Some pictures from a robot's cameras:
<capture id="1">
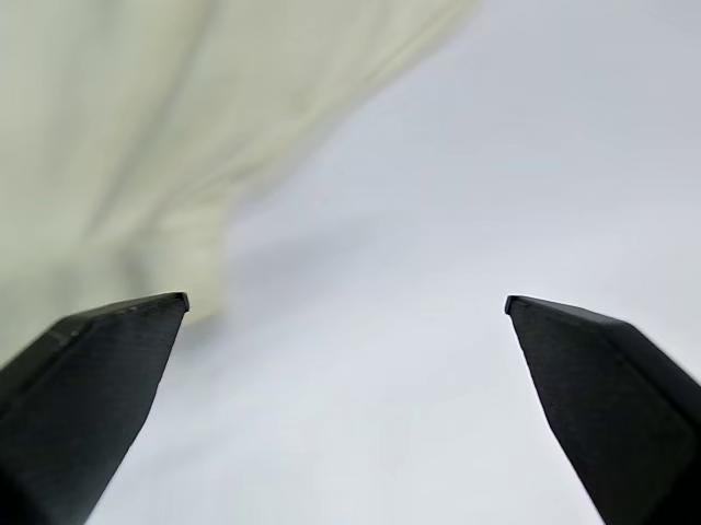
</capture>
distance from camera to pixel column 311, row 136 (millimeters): 183
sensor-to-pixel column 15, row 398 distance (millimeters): 49
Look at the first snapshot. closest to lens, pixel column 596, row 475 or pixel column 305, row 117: pixel column 596, row 475
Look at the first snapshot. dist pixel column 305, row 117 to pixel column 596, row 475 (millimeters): 188
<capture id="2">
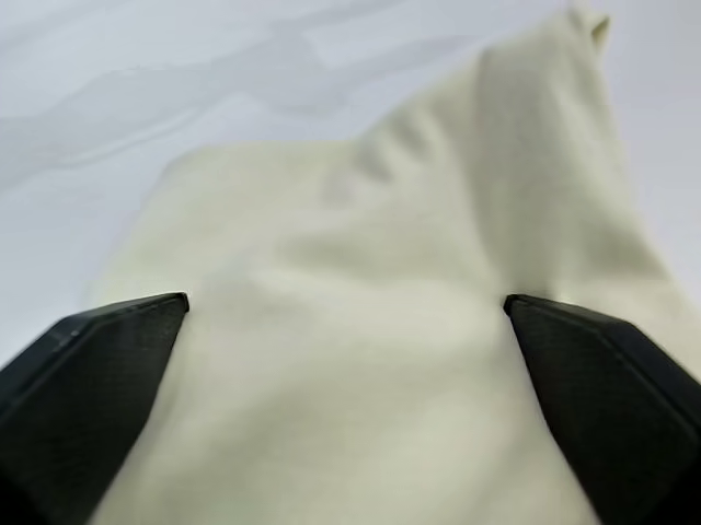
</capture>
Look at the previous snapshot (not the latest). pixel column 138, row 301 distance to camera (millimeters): 84
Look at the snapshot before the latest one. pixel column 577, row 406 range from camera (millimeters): 70
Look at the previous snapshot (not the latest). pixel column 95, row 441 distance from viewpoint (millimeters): 65
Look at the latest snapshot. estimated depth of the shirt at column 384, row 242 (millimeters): 98
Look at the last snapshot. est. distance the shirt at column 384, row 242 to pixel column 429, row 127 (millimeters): 49
